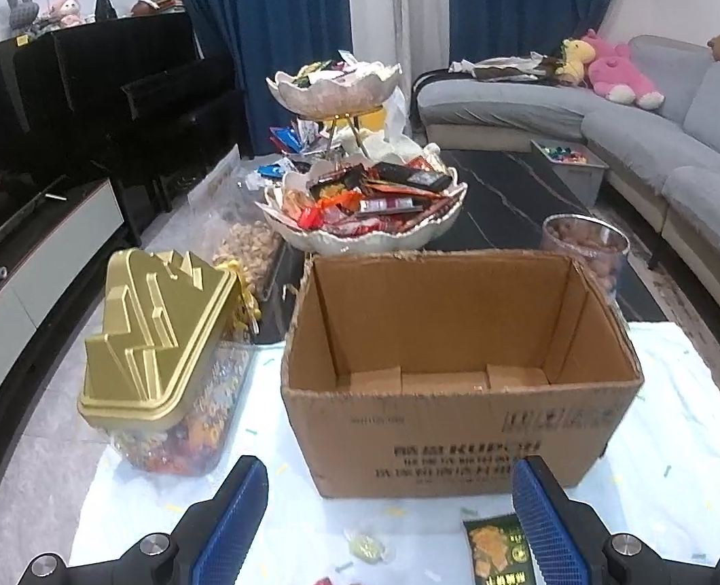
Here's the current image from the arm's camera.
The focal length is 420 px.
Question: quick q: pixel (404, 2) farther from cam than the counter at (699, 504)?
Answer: yes

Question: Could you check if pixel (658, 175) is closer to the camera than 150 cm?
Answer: yes

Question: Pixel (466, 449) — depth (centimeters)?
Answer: 25.9 cm

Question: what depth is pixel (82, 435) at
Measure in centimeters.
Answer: 89.9 cm

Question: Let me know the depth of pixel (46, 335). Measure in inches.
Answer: 42.3 in

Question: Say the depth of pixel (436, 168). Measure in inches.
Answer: 23.6 in

